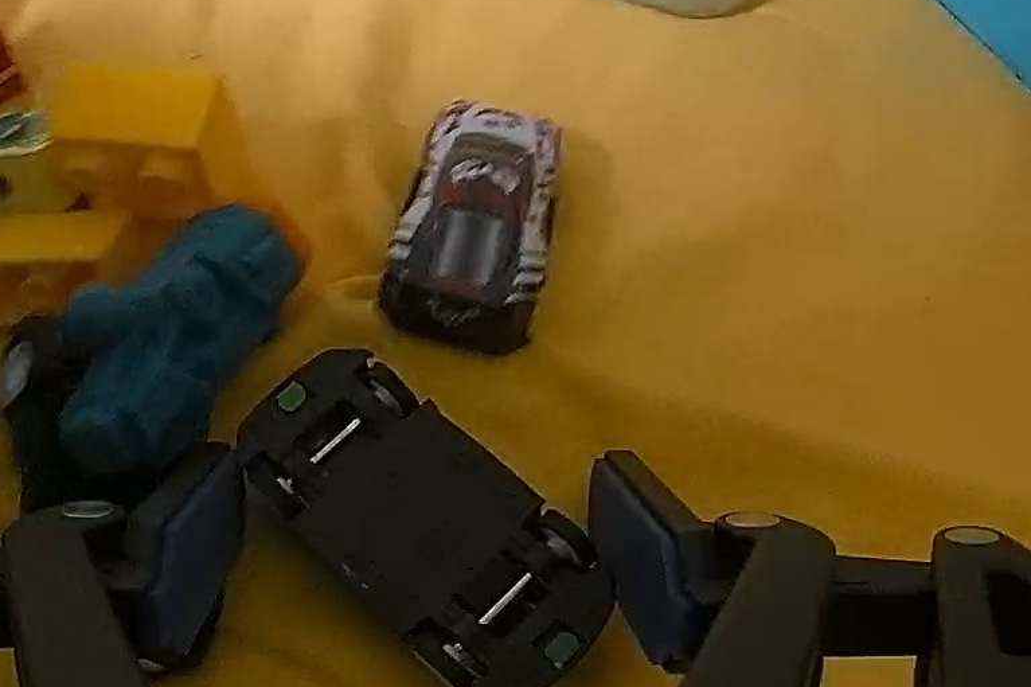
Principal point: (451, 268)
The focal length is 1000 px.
Q1. Could you estimate the x, y, z coordinates of the teal toy vehicle relative to the camera? I'd like them in cm, and the axes are x right, y down, z forward.
A1. (-3.9, 1.4, 15.1)

